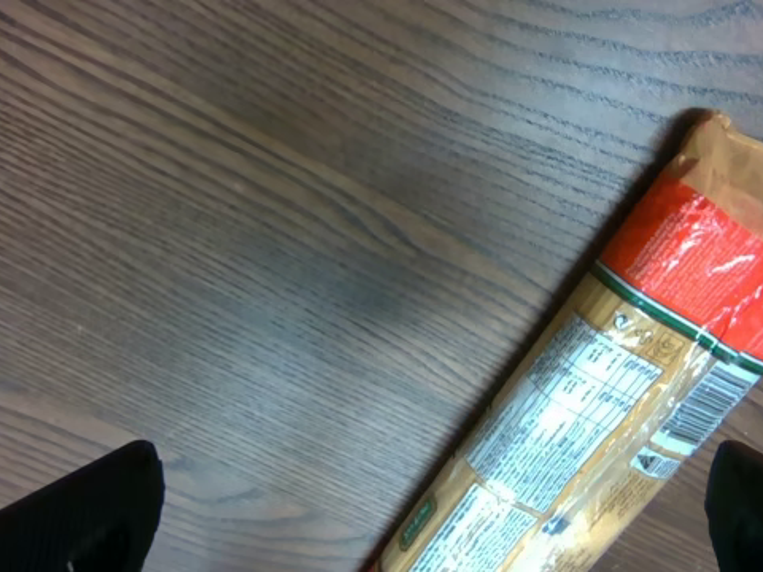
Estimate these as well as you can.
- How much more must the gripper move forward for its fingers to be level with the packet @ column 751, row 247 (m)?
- 0.096 m
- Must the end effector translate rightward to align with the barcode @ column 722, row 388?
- Yes
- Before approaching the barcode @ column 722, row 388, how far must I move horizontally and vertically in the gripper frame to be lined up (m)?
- Right by 0.117 m, then down by 0.052 m
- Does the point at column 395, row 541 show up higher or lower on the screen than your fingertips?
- Lower
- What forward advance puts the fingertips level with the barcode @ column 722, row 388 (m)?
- 0.093 m
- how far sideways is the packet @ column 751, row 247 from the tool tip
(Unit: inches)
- Right by 4.5 in
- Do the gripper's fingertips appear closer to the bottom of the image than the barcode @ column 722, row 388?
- Yes
